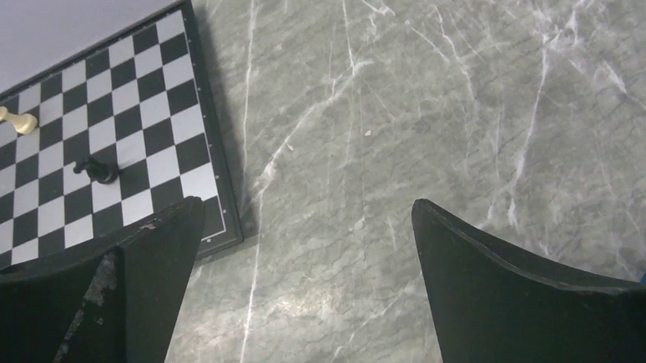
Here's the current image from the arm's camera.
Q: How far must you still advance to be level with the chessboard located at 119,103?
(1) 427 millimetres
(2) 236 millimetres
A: (2)
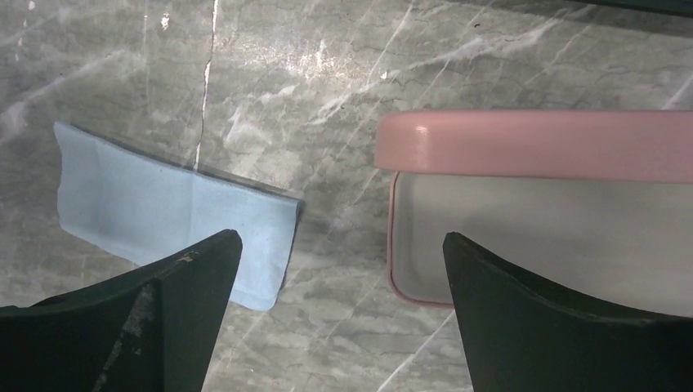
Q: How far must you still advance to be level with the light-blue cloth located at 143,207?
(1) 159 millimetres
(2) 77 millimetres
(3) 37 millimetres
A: (3)
